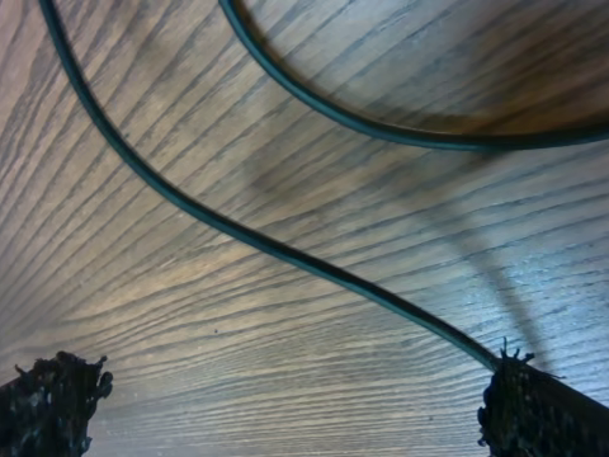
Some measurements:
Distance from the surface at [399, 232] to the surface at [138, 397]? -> ~217 mm
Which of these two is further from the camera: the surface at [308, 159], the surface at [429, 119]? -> The surface at [308, 159]
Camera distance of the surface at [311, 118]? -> ~140 mm
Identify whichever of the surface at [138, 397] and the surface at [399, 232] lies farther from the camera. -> The surface at [138, 397]
